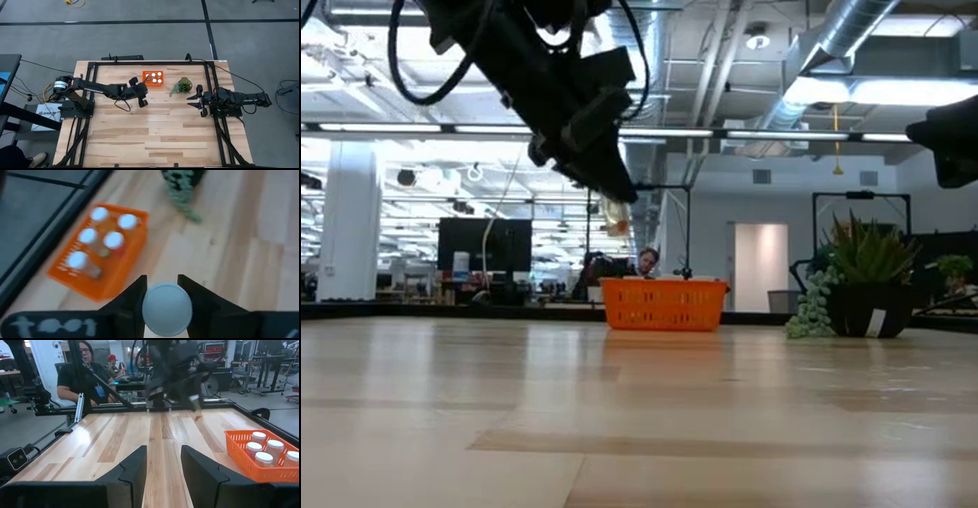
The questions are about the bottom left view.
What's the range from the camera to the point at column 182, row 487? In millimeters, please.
307

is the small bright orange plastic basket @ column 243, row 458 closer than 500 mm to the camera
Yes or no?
yes

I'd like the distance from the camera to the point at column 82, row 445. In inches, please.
18.9

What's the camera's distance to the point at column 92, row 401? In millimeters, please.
792

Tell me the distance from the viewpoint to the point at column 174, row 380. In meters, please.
0.339

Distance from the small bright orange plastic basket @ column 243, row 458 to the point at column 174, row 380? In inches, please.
8.9

